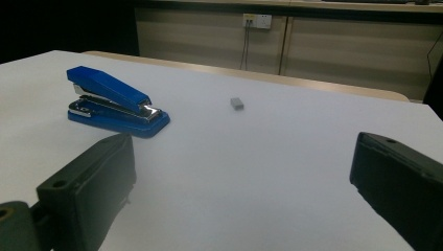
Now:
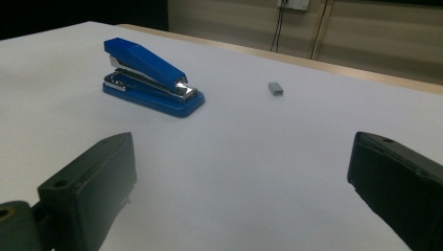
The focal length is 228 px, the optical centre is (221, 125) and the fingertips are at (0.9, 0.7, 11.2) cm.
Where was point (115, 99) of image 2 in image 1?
[80, 126]
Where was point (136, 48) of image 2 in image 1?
[99, 75]
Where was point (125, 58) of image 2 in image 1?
[89, 85]
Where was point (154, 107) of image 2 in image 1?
[119, 130]
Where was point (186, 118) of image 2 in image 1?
[152, 138]
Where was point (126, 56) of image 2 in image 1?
[90, 83]
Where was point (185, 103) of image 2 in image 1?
[150, 123]
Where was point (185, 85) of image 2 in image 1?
[150, 106]
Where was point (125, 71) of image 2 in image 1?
[90, 98]
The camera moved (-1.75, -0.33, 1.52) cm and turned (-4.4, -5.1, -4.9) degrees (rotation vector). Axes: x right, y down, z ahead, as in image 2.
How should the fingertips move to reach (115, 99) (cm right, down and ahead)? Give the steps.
Match in image 1: (80, 126)
Lens distortion: small
Corrected for the turn = (80, 126) rotated by (4.4, 5.1, 4.9) degrees = (107, 98)
Parallax in x = 107 − 115 = -8 px, too small to triangulate
Estimated depth ≈ 27.7 cm
Right of the camera = (x − centre x) × depth ÷ focal length = (115 − 221) × 27.7 ÷ 228 = -12.9 cm
Down from the camera = (y − centre y) × depth ÷ focal length = (99 − 125) × 27.7 ÷ 228 = -3.2 cm
From the fingertips = (right, down, depth) − fingertips = (-12.9, -3.2, 27.7) − (0.9, 0.7, 11.2) = (-13.8, -3.9, 16.5) cm
Between the fingers? no
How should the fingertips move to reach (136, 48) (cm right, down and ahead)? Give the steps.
Match in image 1: (99, 75)
Lens distortion: small
Corrected for the turn = (99, 75) rotated by (4.4, 5.1, 4.9) degrees = (127, 50)
Parallax in x = 127 − 136 = -9 px, too small to triangulate
Estimated depth ≈ 26.6 cm
Right of the camera = (x − centre x) × depth ÷ focal length = (136 − 221) × 26.6 ÷ 228 = -9.9 cm
Down from the camera = (y − centre y) × depth ÷ focal length = (48 − 125) × 26.6 ÷ 228 = -9.0 cm
From the fingertips = (right, down, depth) − fingertips = (-9.9, -9.0, 26.6) − (0.9, 0.7, 11.2) = (-10.8, -9.7, 15.4) cm
Between the fingers? no
